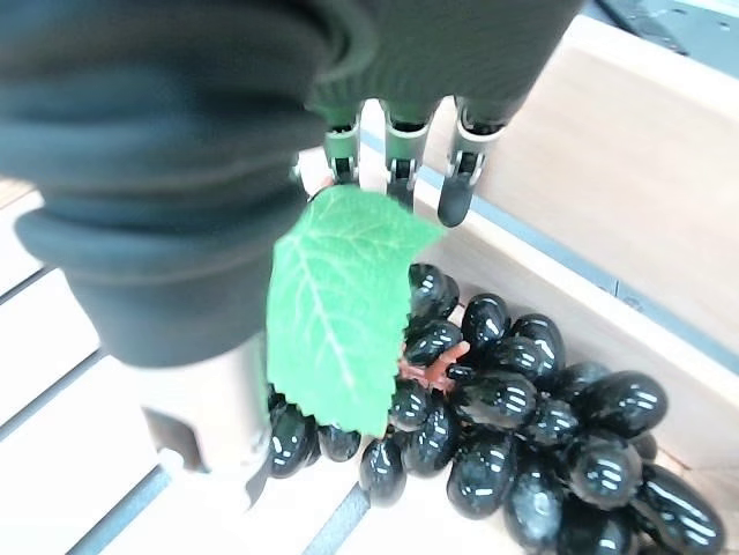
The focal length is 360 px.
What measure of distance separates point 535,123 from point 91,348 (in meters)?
0.228

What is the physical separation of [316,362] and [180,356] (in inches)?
1.97

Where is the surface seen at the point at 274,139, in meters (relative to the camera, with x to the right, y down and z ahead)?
(-0.010, -0.021, 0.049)

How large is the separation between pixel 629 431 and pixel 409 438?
2.62 inches

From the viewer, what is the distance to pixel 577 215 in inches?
6.10

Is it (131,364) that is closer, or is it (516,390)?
(131,364)

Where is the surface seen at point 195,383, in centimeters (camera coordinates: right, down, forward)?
(-2.8, 1.6, 6.5)

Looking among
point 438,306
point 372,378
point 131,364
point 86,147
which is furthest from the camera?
point 438,306

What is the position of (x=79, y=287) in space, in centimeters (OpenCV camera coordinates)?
(-3.9, -0.1, 5.2)

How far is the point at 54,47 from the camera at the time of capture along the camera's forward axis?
0.034 meters

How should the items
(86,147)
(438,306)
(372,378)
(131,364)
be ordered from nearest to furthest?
1. (86,147)
2. (131,364)
3. (372,378)
4. (438,306)

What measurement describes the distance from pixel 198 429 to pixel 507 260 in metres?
0.126

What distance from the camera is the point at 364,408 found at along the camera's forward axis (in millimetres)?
103

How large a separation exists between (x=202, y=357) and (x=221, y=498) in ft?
0.137

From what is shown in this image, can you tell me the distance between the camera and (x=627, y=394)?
0.109m

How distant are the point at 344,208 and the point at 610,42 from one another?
0.318 feet

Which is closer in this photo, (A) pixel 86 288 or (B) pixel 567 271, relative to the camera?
(A) pixel 86 288

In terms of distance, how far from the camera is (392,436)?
135 mm

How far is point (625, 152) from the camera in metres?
0.128

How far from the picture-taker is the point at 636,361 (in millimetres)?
130

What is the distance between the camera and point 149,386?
6.4 cm

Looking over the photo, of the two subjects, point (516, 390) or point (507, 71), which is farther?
point (516, 390)

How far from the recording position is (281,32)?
4.3 centimetres
